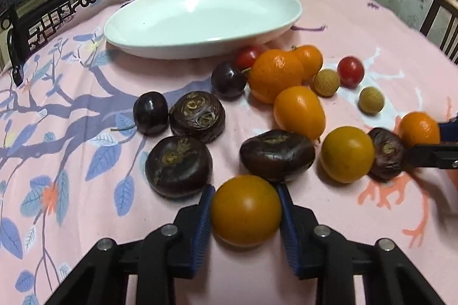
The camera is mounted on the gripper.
Q1. In a depth image where larger numbers mean farther from the camera, which would have the larger value, the smooth orange fruit at x=246, y=210 or the dark carved chair at x=77, y=4?
A1. the dark carved chair

Q2. Suppose a light puff of air blows the smooth orange fruit at x=246, y=210 slightly toward the camera's left. Do the smooth orange fruit at x=246, y=210 and the dark carved chair at x=77, y=4 end up further apart or closer together?
A2. closer together

Q3. Seen from in front of a backlit sign showing this photo, does the smooth orange fruit at x=246, y=210 appear to the right or left of the dark carved chair at x=77, y=4?
A3. right

